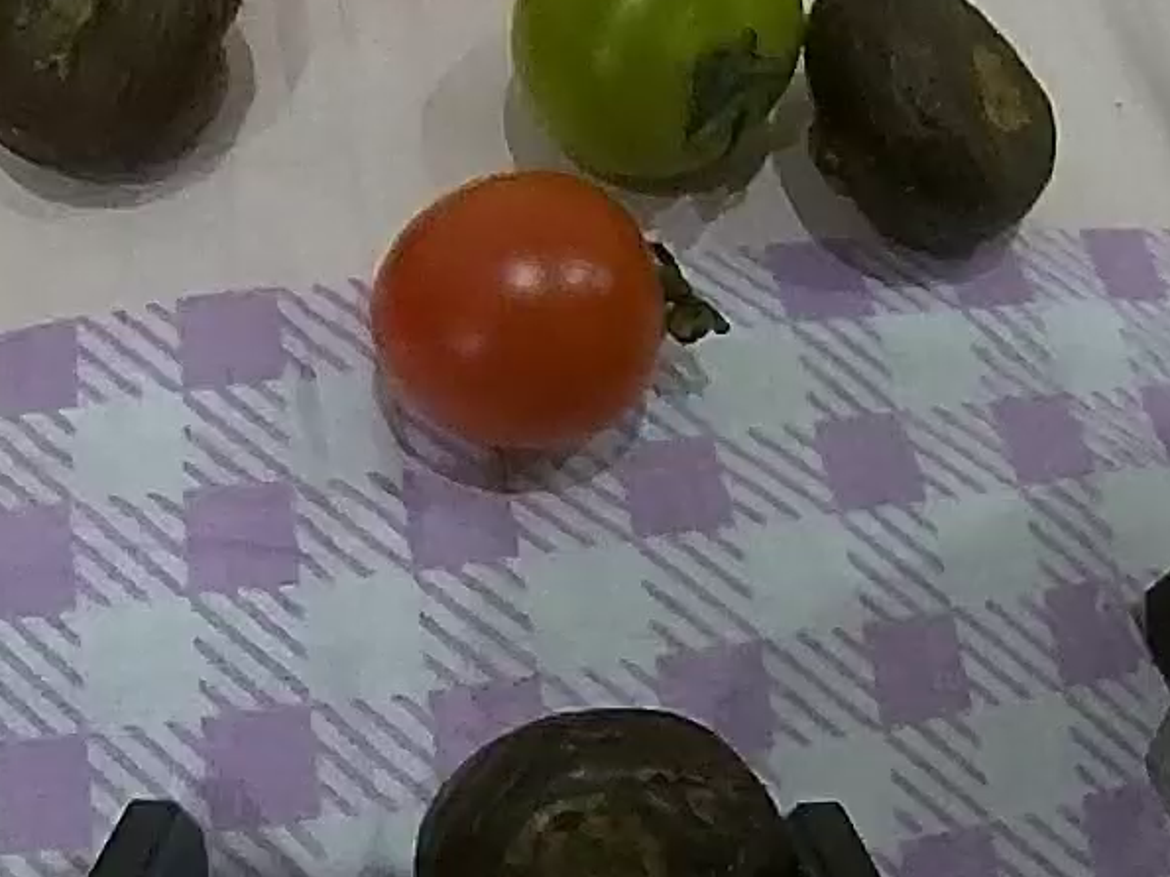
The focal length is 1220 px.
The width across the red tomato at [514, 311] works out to 31 mm.
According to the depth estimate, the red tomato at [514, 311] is 121 mm from the camera.
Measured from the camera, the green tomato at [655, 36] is 130 mm away.
